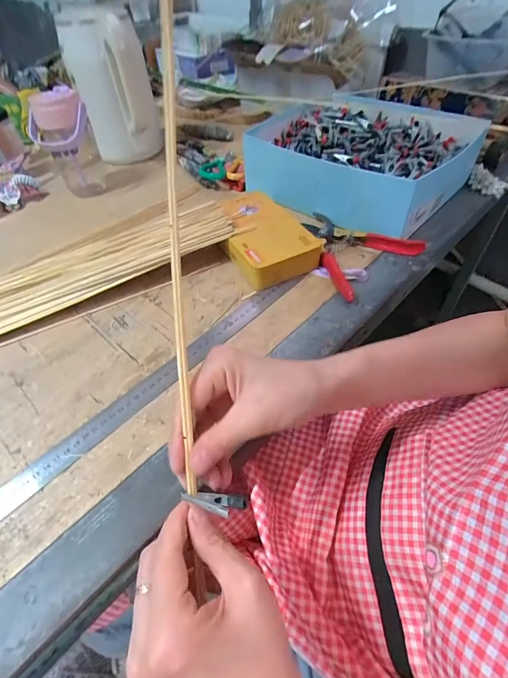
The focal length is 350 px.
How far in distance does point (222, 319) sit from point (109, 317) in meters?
0.148

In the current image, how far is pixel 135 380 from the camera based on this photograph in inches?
15.15

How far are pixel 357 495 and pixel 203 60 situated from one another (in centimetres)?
120.2

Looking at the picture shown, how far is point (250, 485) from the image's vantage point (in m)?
0.401

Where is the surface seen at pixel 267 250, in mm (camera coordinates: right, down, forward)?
(18, -117, 460)

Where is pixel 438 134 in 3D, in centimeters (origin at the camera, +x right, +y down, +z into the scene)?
(31.9, -35.3, 60.5)

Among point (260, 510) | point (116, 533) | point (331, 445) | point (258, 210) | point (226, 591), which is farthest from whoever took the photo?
point (258, 210)

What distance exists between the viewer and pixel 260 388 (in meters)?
0.237

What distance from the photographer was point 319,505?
1.184ft

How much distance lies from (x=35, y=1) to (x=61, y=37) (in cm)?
182.2

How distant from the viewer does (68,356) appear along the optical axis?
412 mm

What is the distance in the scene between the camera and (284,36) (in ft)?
2.728

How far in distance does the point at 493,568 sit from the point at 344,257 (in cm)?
39.5

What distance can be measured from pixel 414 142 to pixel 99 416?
2.163ft

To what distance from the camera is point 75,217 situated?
629mm

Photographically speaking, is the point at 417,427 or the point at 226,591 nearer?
the point at 226,591

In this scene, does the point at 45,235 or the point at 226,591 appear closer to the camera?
the point at 226,591

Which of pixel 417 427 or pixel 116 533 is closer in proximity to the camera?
pixel 116 533

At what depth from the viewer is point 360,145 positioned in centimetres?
62.9

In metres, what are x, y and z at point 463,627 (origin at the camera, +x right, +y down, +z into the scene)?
(0.116, 0.160, 0.194)

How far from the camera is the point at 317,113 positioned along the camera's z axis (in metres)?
0.656

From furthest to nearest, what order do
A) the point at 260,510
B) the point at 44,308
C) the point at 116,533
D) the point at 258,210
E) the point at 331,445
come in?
the point at 258,210 → the point at 44,308 → the point at 331,445 → the point at 260,510 → the point at 116,533

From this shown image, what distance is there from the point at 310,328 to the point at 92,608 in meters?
0.329
